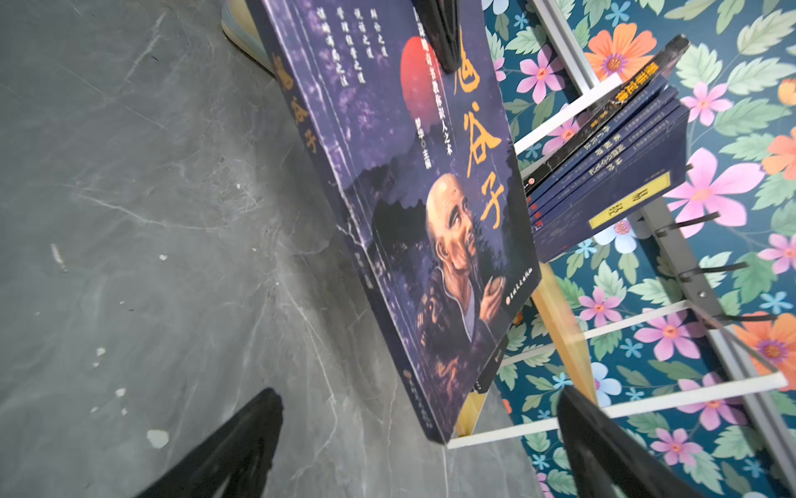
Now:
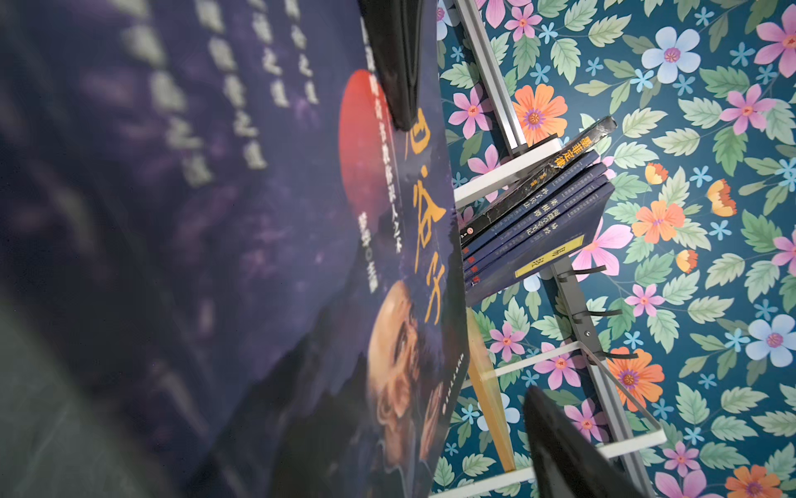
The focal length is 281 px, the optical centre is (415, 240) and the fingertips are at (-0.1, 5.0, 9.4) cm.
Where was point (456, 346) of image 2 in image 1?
[522, 260]
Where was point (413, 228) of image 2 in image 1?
[465, 145]
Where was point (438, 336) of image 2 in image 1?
[498, 239]
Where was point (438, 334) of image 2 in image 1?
[498, 237]
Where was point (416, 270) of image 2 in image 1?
[469, 176]
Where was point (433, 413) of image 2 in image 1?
[494, 294]
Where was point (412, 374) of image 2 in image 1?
[467, 248]
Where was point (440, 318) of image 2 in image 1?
[501, 227]
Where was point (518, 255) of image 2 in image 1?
[581, 196]
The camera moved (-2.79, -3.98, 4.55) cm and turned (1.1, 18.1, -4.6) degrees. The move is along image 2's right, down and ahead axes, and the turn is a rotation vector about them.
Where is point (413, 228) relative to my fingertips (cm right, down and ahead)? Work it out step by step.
Match in image 1: (465, 145)
Lens distortion: small, but non-square pixels can throw off triangulation
Depth ≈ 10.6 cm
Right of the camera = (x - centre x) × depth / focal length = (413 - 415) × 10.6 / 281 = -0.1 cm
Down from the camera = (y - centre y) × depth / focal length = (228 - 240) × 10.6 / 281 = -0.5 cm
From the fingertips = (right, down, depth) - fingertips = (-0.1, -0.5, 10.6) - (-0.1, 5.0, 9.4) = (0.0, -5.5, 1.2) cm
Between the fingers? no
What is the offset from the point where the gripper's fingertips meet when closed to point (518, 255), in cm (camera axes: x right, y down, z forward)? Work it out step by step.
Match in image 1: (581, 196)
Lens distortion: small, but non-square pixels can throw off triangulation
Depth ≈ 27.4 cm
Right of the camera = (x - centre x) × depth / focal length = (518 - 415) × 27.4 / 281 = 10.0 cm
Down from the camera = (y - centre y) × depth / focal length = (255 - 240) × 27.4 / 281 = 1.5 cm
From the fingertips = (right, down, depth) - fingertips = (10.0, 1.5, 27.4) - (-0.1, 5.0, 9.4) = (10.1, -3.5, 18.0) cm
Between the fingers? no
